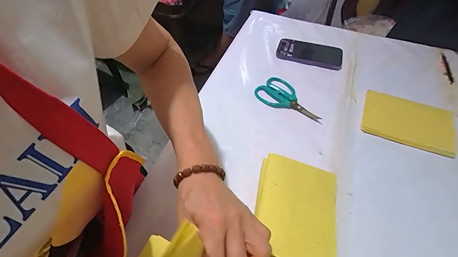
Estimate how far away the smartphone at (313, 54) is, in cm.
63.6
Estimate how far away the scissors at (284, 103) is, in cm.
53.1
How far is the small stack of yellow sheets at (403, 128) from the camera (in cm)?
49.3
